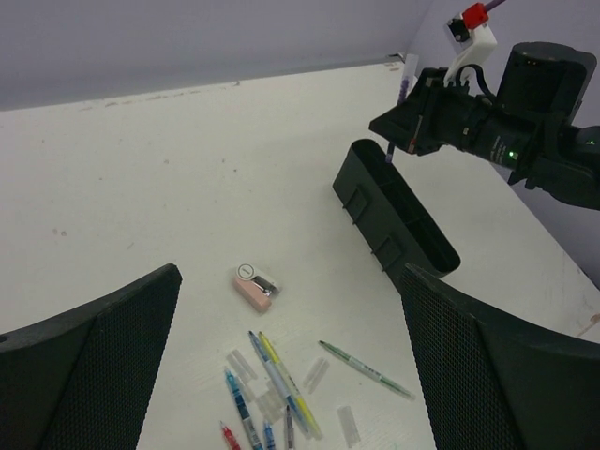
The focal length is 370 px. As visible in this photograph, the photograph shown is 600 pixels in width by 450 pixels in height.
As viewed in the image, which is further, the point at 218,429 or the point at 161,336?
the point at 218,429

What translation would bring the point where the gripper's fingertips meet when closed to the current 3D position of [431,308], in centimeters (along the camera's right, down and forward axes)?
(4.7, 0.1, -3.5)

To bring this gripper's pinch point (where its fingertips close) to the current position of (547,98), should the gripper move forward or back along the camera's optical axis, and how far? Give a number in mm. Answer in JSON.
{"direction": "forward", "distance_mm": 186}

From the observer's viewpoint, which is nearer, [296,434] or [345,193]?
[296,434]

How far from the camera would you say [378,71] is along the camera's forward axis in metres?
0.862

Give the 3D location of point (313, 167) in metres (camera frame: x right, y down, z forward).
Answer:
(0.014, -0.108, 0.653)

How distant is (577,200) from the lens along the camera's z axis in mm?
340

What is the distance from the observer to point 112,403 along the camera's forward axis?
9.6 cm

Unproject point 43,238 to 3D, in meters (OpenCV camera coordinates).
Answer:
(-0.340, 0.014, 0.469)

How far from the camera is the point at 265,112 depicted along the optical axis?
0.694m

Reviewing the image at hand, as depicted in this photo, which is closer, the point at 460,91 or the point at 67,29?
the point at 460,91

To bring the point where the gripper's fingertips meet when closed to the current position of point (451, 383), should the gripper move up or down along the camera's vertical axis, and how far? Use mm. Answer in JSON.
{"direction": "down", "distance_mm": 18}

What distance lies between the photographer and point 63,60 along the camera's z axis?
1.858ft

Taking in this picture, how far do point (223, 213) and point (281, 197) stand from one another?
0.100m

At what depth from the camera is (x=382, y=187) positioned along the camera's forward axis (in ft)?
1.774

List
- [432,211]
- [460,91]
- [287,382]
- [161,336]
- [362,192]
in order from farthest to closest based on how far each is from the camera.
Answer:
[432,211] > [362,192] > [287,382] > [460,91] > [161,336]

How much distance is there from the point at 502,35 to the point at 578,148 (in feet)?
1.763

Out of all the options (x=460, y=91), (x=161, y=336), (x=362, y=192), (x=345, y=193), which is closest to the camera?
(x=161, y=336)

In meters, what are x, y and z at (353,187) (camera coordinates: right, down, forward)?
(0.076, -0.063, 0.582)

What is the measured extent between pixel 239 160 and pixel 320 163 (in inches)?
5.70

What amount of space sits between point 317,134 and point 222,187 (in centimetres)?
22.5

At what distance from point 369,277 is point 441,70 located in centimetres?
30.2

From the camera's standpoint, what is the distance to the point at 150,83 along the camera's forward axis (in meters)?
0.668

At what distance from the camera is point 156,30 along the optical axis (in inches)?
23.59

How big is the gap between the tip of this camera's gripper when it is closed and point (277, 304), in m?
0.368

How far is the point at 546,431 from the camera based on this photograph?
0.213ft

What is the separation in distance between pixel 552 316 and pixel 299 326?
445mm
